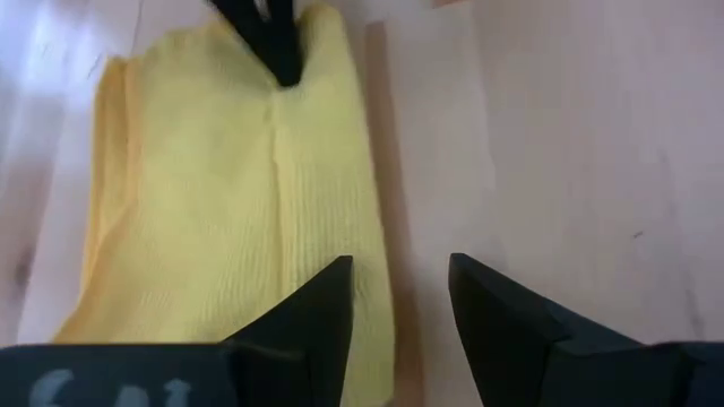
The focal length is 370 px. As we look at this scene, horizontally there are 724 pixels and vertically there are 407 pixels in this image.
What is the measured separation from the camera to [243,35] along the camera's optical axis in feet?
0.43

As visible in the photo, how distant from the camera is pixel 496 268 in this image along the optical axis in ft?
0.38

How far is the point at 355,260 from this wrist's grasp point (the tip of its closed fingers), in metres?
0.02

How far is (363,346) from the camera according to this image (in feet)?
0.38

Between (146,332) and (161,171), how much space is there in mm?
65

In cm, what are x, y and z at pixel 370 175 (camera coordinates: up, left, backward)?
(1.1, -0.2, -13.0)

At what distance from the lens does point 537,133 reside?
123mm

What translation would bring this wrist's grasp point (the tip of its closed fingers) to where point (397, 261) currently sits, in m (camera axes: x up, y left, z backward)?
(0.000, -0.001, -0.017)

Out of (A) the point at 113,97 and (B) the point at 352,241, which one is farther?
(A) the point at 113,97

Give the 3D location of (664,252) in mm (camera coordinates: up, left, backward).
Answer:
(-13, -86, -104)

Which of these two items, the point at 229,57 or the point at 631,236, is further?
the point at 229,57

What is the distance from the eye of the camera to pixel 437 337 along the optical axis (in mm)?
116

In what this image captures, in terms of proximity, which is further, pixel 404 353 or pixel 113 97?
pixel 113 97

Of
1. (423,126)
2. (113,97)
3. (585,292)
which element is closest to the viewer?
(585,292)

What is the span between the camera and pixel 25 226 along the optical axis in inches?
7.49

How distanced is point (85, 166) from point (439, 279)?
0.19 metres

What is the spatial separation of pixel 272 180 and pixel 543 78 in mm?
105

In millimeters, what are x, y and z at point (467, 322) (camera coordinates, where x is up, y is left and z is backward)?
(-28, -25, -90)

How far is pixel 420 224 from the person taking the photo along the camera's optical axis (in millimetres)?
128

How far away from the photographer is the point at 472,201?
0.407 feet

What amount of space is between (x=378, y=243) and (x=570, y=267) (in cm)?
5.9

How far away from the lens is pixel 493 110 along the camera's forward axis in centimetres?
13.0

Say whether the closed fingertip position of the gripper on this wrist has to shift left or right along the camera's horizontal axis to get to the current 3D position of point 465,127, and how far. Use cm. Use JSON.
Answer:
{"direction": "right", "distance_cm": 2.6}

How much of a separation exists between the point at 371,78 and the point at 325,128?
3.2cm

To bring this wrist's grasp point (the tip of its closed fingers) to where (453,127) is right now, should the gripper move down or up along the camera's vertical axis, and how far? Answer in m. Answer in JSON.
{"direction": "up", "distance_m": 0.048}

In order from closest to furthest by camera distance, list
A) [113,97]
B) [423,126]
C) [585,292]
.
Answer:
[585,292], [423,126], [113,97]

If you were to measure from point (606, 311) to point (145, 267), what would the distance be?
6.42 inches
